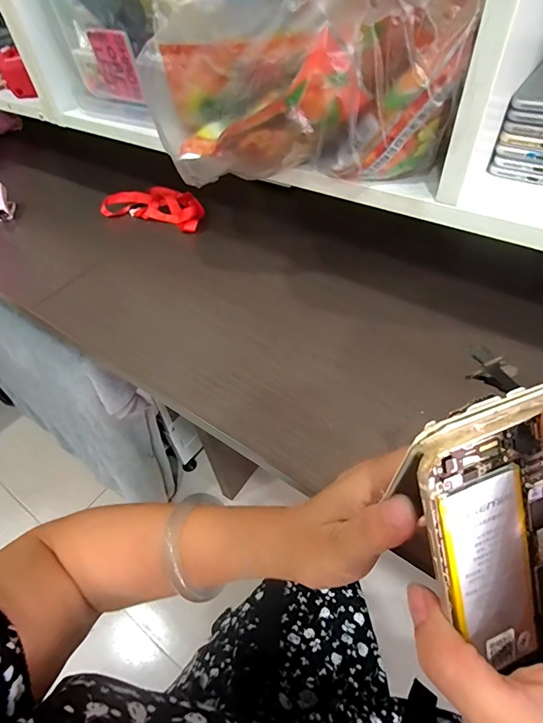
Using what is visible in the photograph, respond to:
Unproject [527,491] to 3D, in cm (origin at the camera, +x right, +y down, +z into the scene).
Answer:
(9.9, 5.1, 15.3)

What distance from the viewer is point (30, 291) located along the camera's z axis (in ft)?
2.507

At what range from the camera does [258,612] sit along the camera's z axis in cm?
52.8

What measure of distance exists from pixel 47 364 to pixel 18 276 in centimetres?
20.0

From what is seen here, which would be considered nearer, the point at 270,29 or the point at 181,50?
the point at 270,29

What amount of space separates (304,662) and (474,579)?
17.17 inches

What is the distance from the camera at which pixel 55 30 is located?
1.489 ft

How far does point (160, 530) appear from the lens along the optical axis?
269 mm

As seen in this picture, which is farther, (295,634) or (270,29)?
(295,634)

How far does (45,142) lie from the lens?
0.857m

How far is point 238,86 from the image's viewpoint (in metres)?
0.268

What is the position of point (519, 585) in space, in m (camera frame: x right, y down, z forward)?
(0.101, 0.091, 0.160)

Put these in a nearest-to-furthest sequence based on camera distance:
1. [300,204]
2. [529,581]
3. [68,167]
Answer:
1. [529,581]
2. [300,204]
3. [68,167]

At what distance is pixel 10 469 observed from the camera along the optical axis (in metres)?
1.229

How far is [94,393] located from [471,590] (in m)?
0.766

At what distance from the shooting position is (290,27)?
23.4cm

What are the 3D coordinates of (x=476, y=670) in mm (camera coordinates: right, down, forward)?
(72, 108, 138)

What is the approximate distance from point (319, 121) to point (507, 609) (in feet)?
1.027

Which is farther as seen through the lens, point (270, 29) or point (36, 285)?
point (36, 285)

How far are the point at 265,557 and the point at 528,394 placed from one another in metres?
0.162

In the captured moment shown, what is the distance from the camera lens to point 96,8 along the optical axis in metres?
0.391

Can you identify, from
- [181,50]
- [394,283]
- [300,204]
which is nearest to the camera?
[181,50]

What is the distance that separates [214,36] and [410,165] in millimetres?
166
